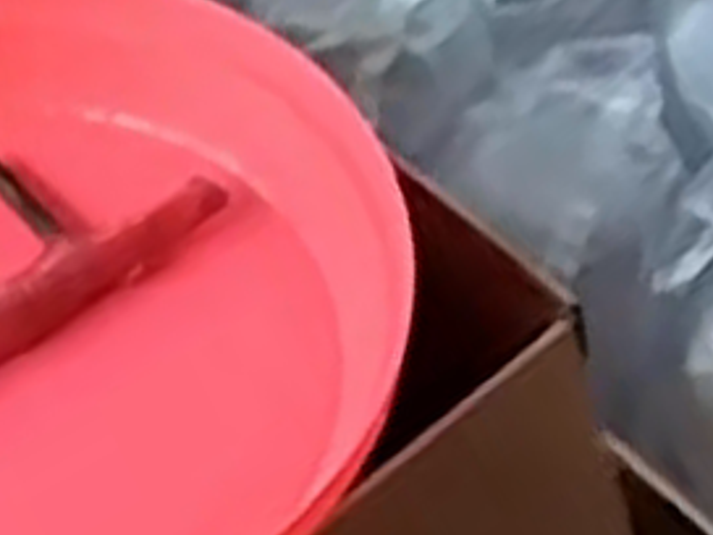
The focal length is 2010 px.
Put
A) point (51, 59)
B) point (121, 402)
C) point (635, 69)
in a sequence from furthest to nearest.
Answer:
point (635, 69) → point (51, 59) → point (121, 402)

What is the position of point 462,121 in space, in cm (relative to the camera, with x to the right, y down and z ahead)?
(4.4, -6.1, 83.7)

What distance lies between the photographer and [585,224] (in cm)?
79.0

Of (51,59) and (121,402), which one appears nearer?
(121,402)

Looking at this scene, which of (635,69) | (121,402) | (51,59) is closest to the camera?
(121,402)

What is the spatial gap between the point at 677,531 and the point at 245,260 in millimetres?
207

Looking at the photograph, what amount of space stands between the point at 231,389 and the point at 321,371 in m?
0.025

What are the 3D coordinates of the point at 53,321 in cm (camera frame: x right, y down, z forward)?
(-8.6, 1.5, 57.1)

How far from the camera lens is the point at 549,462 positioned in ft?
1.987

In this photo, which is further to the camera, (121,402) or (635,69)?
(635,69)

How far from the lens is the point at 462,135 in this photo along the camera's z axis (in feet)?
2.732

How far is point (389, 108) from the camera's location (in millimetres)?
830

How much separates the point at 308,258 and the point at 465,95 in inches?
10.73

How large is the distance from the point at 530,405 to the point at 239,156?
11.5 centimetres

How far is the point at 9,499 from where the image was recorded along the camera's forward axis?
0.546 metres

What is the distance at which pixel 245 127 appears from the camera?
0.603 metres

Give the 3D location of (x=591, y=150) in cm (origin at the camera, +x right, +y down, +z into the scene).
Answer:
(9.6, -4.8, 82.0)

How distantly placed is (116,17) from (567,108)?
27.6 cm

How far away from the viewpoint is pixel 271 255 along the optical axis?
0.601 meters

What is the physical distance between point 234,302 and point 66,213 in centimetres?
6.3

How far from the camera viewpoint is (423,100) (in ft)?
2.721

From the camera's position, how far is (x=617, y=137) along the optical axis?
82.7 centimetres
